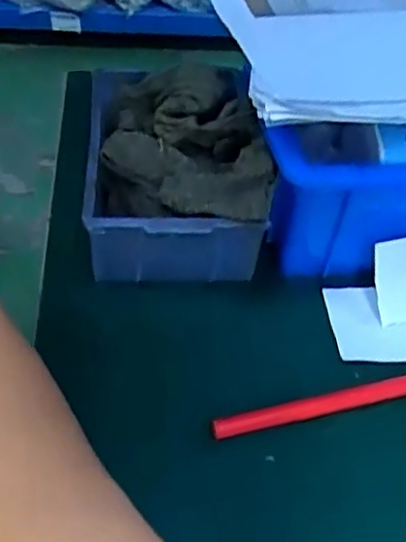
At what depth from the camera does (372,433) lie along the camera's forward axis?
315mm

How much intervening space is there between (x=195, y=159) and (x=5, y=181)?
1.368m

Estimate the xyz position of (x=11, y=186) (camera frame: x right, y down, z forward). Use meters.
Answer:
(-0.483, -0.212, 1.592)

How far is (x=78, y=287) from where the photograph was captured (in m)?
0.359

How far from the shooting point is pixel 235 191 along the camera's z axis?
0.324 meters

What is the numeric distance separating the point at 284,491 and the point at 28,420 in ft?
0.404

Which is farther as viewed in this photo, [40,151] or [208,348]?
[40,151]

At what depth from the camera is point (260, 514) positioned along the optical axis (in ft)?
0.944

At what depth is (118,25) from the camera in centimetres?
193.4

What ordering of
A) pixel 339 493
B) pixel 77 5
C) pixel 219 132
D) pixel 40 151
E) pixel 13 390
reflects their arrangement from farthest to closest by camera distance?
pixel 77 5 → pixel 40 151 → pixel 219 132 → pixel 339 493 → pixel 13 390

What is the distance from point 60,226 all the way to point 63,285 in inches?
1.44

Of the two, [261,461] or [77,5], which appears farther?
[77,5]

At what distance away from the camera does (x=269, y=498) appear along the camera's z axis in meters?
0.292

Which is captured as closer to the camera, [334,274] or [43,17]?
[334,274]

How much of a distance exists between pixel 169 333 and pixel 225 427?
0.262ft

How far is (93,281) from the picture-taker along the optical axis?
0.357 m

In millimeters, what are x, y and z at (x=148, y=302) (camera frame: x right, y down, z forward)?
(-31, 18, 362)

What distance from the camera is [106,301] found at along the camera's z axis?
14.20 inches

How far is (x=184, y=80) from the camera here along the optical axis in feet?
1.258

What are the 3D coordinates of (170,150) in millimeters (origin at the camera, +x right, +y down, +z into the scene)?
(-19, -68, 361)

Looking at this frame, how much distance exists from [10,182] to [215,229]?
1396mm

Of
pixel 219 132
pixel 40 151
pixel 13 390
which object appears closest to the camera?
pixel 13 390

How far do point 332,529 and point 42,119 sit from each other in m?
1.536
